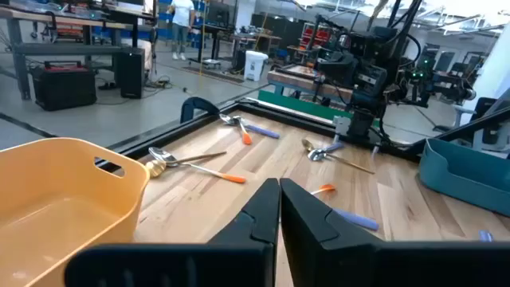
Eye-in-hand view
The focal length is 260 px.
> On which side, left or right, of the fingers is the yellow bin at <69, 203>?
The answer is left.
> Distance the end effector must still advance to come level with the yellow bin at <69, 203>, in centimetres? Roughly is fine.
Around 17 cm forward.
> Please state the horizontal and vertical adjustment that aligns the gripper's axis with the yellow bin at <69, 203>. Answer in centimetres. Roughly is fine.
Go 24 cm left and 12 cm down.
